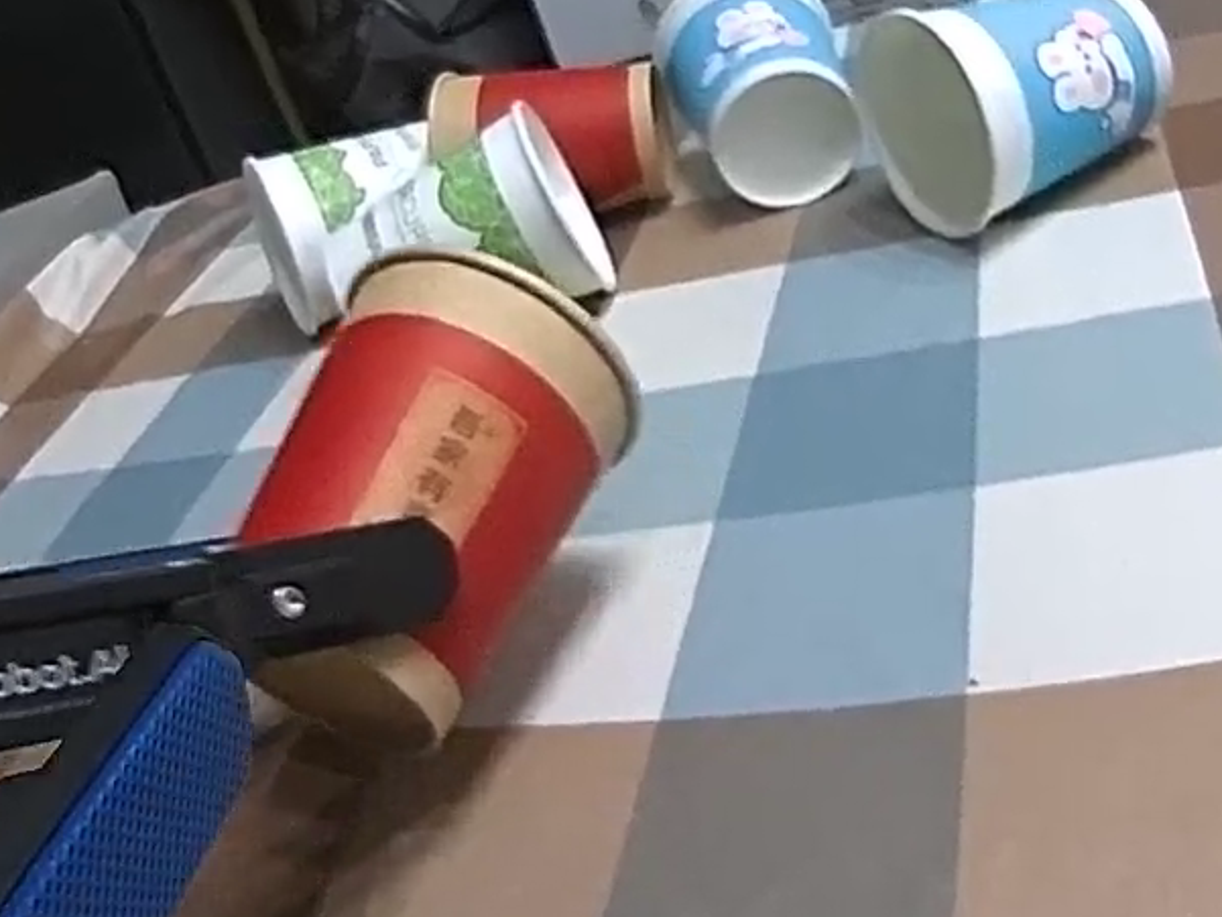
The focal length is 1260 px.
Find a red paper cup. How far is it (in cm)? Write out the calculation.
Position in the image: (464, 399)
Opposite edges: (288, 432), (546, 561)
Apparent span = √((546 - 288)² + (561 - 432)²) = 288 px
Actual span ≈ 5.7 cm
Distance from the camera = focal length · actual span / apparent span = 1260 · 5.7 / 288 = 24.9 cm
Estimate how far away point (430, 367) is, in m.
0.236
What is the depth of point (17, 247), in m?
0.583
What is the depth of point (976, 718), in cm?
22.6
